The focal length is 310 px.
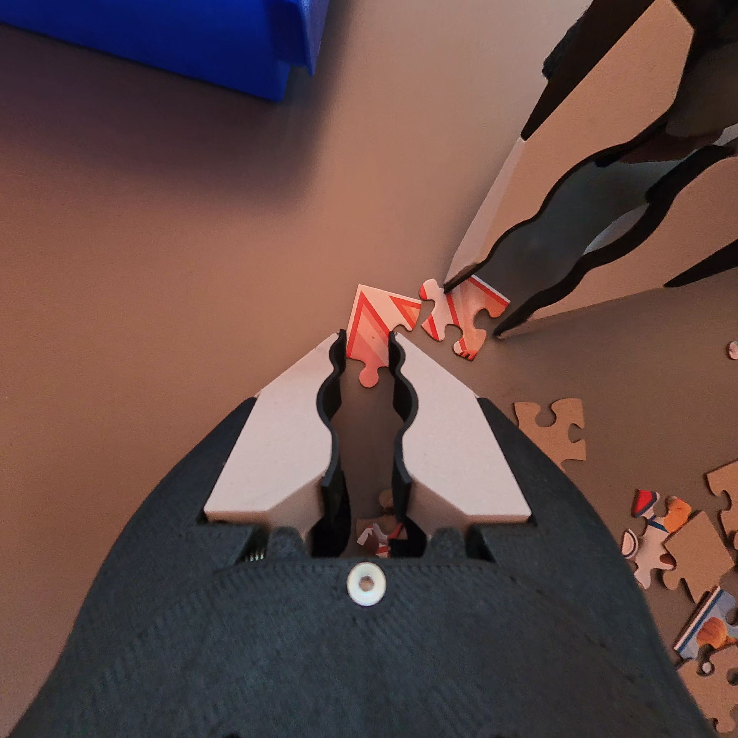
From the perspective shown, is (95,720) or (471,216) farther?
(471,216)

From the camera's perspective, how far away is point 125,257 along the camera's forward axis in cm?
14.5

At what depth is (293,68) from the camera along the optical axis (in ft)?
0.51

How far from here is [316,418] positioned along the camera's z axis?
86 millimetres

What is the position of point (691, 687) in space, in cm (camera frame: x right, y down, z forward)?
(17.5, 17.3, 16.8)

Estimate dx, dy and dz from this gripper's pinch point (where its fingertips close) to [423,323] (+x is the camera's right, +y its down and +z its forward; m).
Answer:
(0.028, -0.008, 0.009)

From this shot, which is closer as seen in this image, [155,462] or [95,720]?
[95,720]

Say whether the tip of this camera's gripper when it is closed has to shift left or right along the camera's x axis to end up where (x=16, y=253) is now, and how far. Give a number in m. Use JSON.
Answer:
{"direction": "left", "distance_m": 0.160}

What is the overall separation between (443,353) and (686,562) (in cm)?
17.8

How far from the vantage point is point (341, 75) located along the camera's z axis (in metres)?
0.16

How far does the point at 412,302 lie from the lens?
0.521 ft

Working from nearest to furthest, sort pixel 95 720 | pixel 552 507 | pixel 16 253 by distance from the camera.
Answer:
pixel 95 720
pixel 552 507
pixel 16 253

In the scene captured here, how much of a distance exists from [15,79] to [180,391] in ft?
0.53

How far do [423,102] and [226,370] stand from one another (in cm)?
17.2

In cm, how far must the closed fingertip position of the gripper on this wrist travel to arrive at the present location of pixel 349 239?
5.1

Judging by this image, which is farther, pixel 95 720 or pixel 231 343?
pixel 231 343

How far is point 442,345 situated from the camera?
16.1 cm

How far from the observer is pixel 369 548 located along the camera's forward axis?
151mm

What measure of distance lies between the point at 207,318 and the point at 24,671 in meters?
0.17

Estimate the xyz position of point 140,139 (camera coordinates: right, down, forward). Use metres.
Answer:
(-0.108, -0.109, 0.147)

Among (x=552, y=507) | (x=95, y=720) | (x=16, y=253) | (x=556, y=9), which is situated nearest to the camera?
(x=95, y=720)

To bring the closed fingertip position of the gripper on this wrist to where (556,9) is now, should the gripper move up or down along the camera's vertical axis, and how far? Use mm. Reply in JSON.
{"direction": "up", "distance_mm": 187}

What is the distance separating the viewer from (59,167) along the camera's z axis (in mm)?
143

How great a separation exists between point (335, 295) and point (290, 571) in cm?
12.6

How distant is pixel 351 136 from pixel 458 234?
0.07m

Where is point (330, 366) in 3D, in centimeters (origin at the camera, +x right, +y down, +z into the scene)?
(-1.4, -0.1, 10.9)

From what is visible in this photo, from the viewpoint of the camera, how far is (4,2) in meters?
0.13
